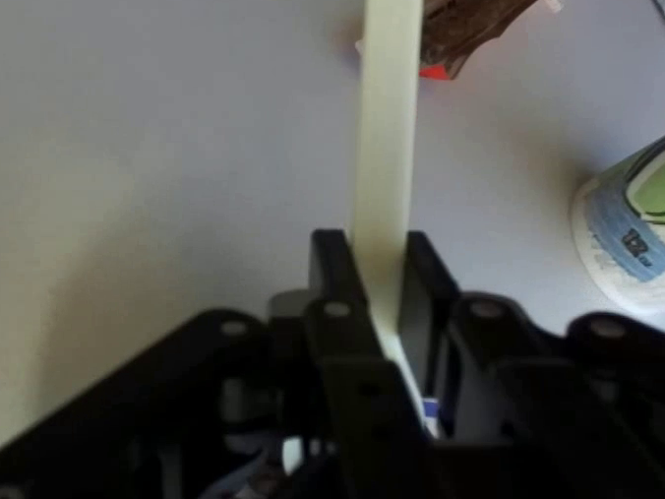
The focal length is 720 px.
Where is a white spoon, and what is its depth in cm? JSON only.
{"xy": [392, 46], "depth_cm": 14.8}
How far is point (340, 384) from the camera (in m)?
0.099
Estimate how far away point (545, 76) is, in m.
0.321
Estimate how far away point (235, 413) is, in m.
0.119
